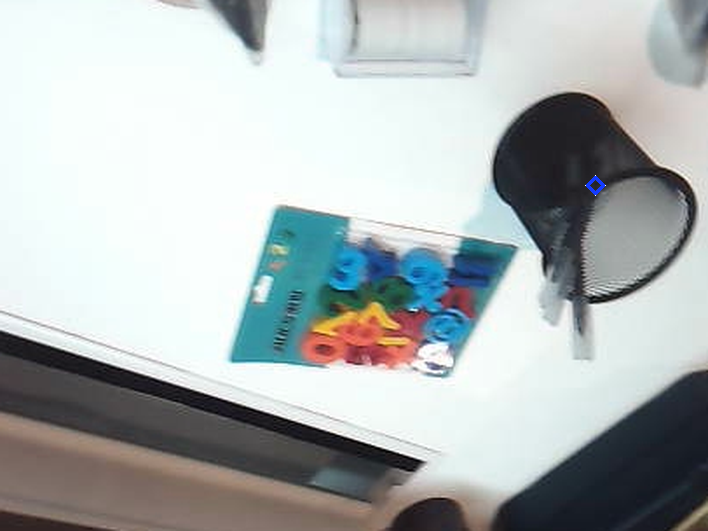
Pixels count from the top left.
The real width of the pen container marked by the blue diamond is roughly 0.077 m.
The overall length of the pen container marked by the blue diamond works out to 0.127 m.
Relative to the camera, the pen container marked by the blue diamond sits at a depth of 0.414 m.
